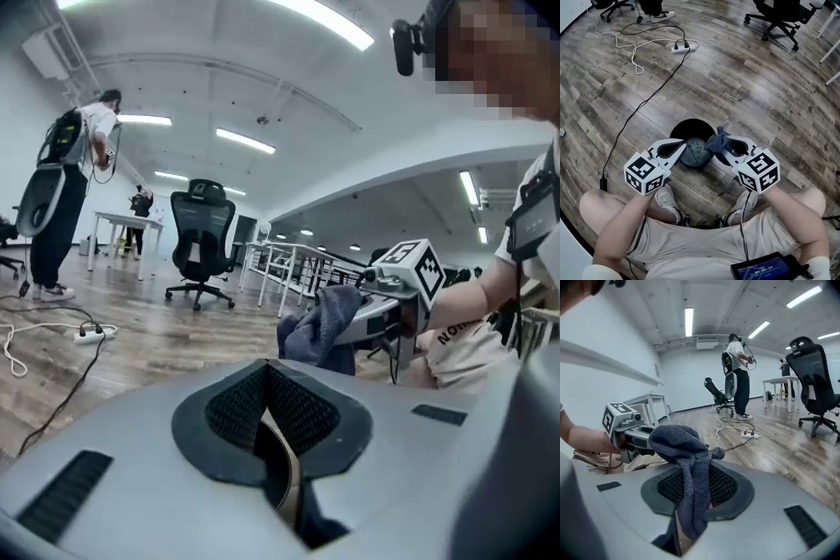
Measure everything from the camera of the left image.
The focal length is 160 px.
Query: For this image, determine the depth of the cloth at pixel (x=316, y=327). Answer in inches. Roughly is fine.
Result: Estimated at 7 in.
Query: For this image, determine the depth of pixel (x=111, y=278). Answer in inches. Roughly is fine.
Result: Estimated at 55 in.
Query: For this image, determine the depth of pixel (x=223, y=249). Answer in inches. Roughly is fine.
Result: Estimated at 53 in.
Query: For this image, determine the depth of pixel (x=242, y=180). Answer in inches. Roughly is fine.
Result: Estimated at 176 in.
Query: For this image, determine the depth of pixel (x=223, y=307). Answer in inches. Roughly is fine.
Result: Estimated at 61 in.
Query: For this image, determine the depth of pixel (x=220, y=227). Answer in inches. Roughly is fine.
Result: Estimated at 47 in.
